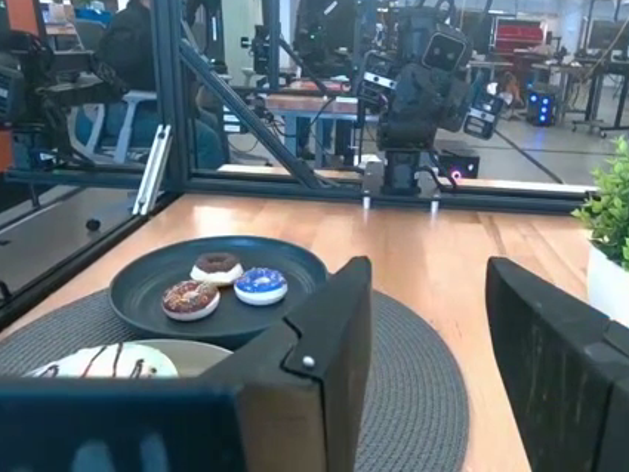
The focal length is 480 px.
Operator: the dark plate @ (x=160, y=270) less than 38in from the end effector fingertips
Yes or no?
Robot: yes
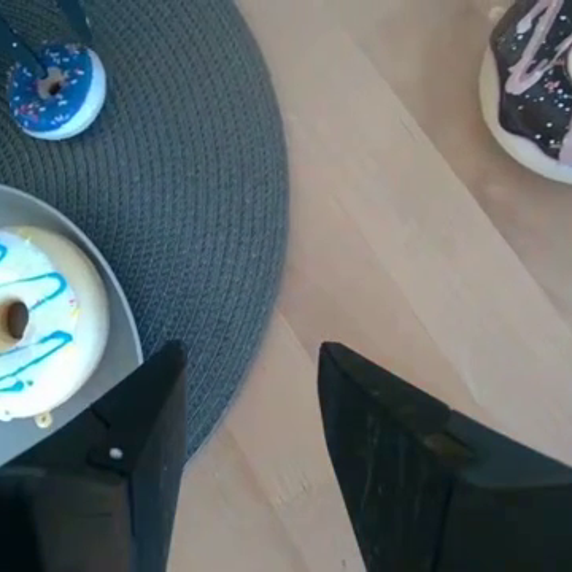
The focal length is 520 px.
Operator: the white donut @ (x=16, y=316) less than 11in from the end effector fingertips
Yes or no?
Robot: yes
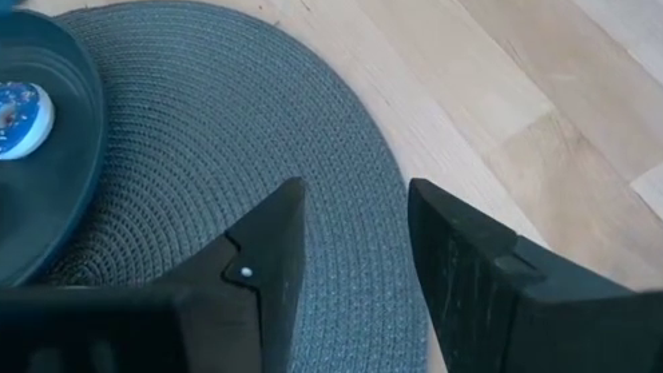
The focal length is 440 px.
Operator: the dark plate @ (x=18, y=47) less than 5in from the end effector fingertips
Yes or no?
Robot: no
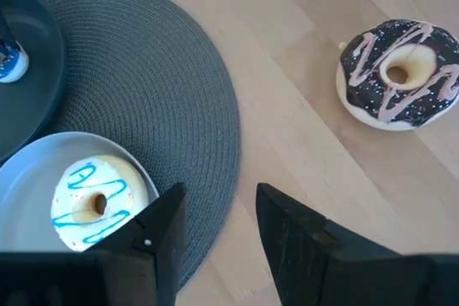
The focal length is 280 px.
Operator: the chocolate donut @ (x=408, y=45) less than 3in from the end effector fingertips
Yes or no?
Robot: no
